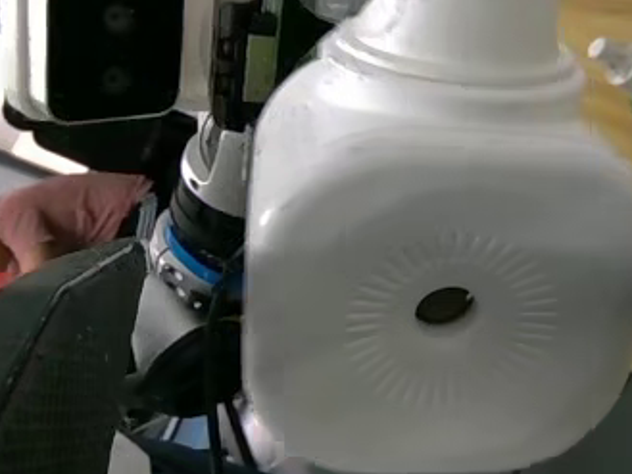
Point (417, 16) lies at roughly 0.087m from the camera.
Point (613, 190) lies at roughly 0.090m from the camera.
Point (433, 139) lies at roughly 0.085m from the camera.
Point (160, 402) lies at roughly 0.360m from the camera.
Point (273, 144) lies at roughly 0.099m from the camera.
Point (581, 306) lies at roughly 0.094m from the camera.
